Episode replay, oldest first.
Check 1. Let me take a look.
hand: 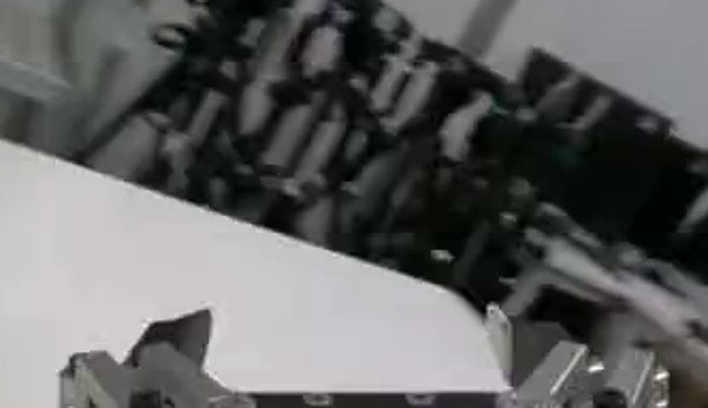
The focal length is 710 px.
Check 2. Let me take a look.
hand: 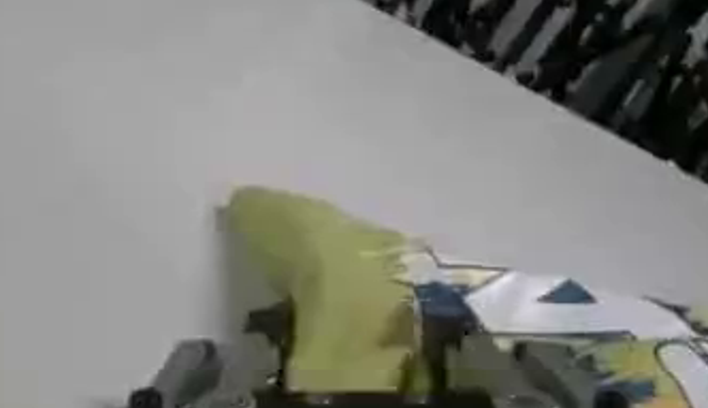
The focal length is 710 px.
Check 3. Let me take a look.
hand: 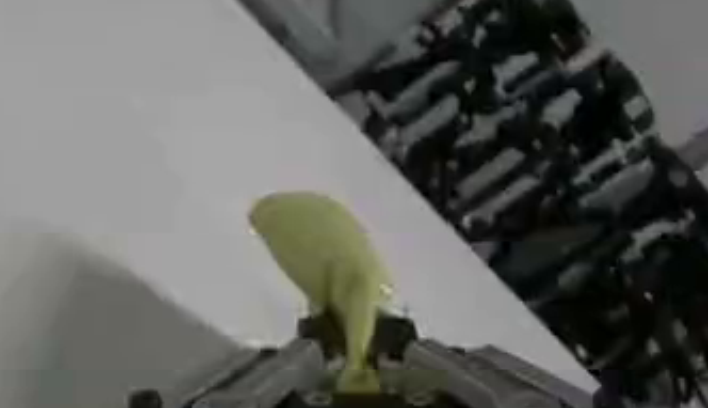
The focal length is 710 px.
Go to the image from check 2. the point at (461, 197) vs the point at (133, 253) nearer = The point at (133, 253).
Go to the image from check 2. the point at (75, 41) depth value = 29 centimeters.
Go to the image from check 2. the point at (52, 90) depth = 26 centimeters.
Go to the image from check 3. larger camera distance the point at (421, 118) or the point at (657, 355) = The point at (657, 355).
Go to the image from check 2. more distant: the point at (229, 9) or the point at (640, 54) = The point at (640, 54).
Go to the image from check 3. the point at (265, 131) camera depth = 49 centimeters.
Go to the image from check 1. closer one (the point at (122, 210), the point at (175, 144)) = The point at (122, 210).
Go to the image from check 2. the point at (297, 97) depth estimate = 38 centimeters.
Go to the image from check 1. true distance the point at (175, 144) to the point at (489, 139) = 83 centimeters.
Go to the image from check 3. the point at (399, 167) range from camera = 124 centimeters.
